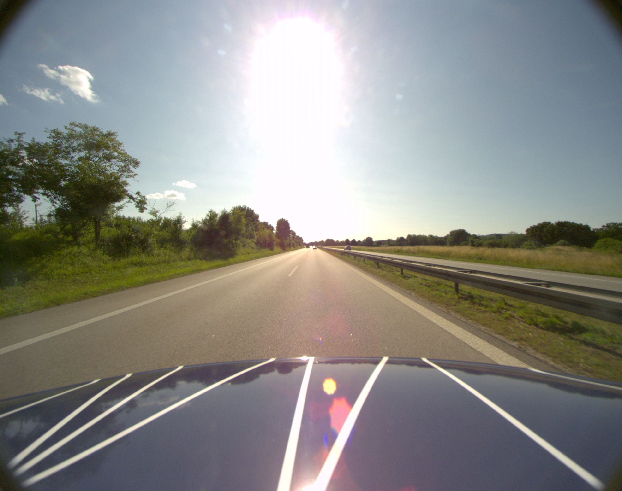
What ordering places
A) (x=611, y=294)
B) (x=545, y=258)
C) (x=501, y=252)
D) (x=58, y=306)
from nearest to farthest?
(x=58, y=306), (x=611, y=294), (x=545, y=258), (x=501, y=252)

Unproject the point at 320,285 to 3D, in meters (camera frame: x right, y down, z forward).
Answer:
(0.34, 1.55, 9.03)

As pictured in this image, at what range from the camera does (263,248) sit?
49.8 metres

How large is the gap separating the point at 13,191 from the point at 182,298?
7.90m

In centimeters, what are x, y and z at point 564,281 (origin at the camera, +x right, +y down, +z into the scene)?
(1152, 153, 999)

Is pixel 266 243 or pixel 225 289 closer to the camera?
pixel 225 289

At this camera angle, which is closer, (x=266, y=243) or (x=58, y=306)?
(x=58, y=306)

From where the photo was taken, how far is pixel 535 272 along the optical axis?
13538mm

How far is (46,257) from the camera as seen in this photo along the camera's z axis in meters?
10.3

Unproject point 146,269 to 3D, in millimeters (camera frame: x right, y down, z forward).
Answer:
(-11080, 1427, 14619)

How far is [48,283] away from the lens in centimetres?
933

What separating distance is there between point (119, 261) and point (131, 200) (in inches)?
172

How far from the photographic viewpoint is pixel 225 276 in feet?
41.2

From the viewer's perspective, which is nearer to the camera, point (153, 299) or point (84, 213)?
point (153, 299)

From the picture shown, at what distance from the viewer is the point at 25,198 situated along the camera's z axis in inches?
353

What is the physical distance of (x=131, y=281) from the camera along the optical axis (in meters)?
12.0

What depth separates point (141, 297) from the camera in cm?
782

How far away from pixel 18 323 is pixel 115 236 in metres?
11.7

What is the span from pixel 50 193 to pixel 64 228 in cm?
337

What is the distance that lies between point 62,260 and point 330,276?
13361 millimetres

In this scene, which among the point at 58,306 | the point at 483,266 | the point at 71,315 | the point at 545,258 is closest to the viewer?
the point at 71,315

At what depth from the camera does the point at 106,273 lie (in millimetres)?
11966

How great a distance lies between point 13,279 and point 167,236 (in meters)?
13.4
